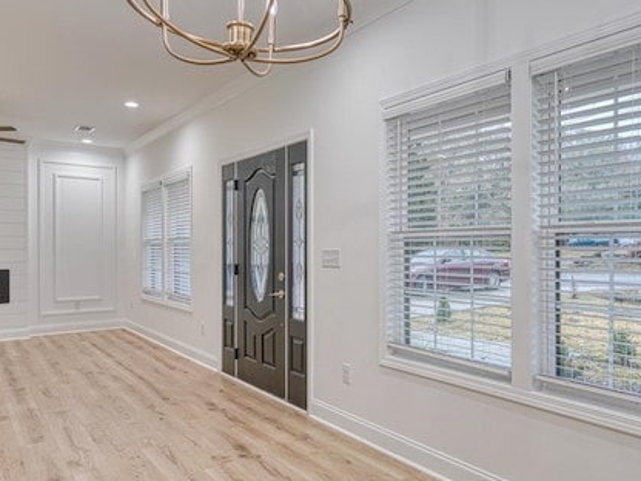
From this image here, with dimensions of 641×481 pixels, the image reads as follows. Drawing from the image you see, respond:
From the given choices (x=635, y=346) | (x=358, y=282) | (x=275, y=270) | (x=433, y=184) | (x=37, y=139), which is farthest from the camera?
(x=37, y=139)

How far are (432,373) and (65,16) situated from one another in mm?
3398

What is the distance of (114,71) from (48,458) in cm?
326

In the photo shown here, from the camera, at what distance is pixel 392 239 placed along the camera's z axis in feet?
10.4

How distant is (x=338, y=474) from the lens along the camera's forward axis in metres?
2.87

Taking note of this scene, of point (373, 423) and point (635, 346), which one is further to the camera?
point (373, 423)

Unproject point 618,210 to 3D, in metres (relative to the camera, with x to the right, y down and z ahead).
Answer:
(1.25, -0.13, 2.03)

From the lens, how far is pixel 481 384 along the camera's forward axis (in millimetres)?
2521

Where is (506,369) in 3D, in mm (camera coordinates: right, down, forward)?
(934, 646, 2457)

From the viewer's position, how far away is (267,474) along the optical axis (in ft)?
9.56

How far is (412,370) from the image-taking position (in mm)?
2946

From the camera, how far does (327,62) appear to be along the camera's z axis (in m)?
3.79

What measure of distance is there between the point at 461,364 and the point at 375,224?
41.3 inches

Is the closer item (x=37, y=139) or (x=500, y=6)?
(x=500, y=6)

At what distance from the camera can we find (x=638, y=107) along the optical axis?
6.47 ft

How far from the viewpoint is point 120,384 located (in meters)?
4.97

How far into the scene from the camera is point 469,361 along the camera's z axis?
267cm

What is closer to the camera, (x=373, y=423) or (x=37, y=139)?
(x=373, y=423)

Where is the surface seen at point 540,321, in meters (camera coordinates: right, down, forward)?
(1.04, 0.38, 2.30)

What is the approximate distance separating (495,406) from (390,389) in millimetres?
810

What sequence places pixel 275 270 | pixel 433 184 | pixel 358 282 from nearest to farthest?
pixel 433 184
pixel 358 282
pixel 275 270

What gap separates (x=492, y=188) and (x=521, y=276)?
0.49 m

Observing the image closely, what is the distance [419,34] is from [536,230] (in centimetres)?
142
